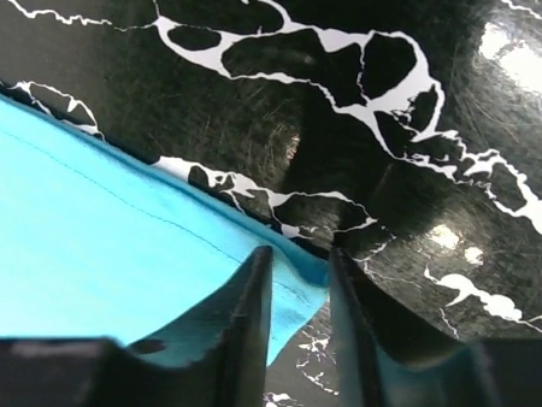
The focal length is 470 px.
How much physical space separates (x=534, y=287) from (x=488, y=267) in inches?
0.60

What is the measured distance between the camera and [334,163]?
0.436 feet

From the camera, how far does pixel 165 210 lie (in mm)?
155

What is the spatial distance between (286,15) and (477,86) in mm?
50

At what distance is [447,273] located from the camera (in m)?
0.142

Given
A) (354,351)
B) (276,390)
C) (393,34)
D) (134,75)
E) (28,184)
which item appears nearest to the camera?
(354,351)

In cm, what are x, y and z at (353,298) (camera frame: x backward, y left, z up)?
(-10.0, -1.8, -2.0)

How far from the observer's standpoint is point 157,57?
13.0 cm

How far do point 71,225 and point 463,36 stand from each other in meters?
0.140

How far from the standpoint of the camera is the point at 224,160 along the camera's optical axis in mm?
142

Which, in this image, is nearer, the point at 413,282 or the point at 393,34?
the point at 393,34

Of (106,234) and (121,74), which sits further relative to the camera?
(106,234)

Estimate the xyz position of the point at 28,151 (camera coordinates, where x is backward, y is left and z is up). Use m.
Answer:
(-0.157, 0.078, 0.017)

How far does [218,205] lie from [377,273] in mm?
55

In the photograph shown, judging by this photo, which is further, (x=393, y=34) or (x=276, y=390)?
(x=276, y=390)

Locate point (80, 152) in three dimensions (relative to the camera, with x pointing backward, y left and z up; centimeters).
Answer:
(-15.1, 5.9, 1.6)

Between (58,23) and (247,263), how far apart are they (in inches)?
3.32

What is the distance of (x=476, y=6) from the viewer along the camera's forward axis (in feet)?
0.337

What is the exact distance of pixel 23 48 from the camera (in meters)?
0.140

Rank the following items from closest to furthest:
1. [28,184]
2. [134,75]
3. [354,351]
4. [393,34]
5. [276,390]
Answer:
[354,351] < [393,34] < [134,75] < [28,184] < [276,390]

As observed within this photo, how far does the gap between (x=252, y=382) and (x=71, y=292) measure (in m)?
0.116

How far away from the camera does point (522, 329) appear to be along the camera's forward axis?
146 millimetres

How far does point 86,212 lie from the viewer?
0.166 m
